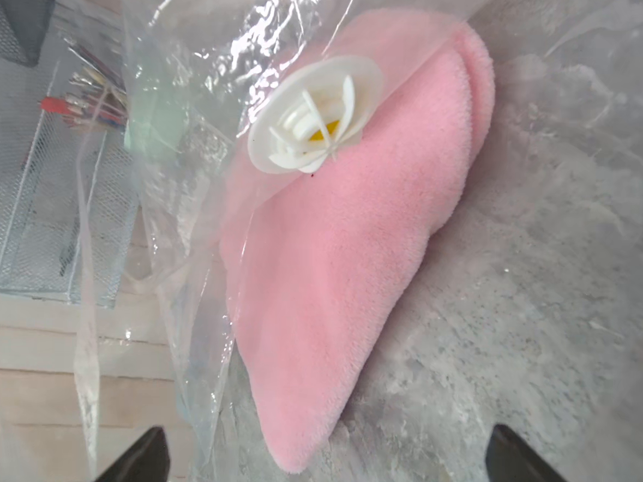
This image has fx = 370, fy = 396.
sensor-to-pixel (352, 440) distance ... 0.213 m
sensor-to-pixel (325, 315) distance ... 0.197 m
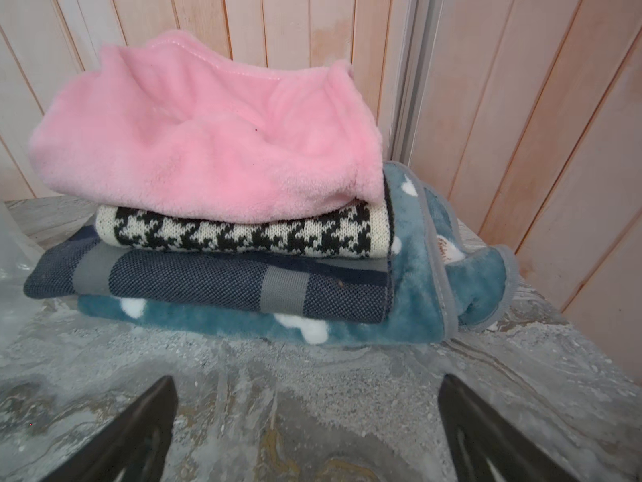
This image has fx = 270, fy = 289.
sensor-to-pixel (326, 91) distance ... 0.233 m
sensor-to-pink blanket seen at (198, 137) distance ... 0.194 m
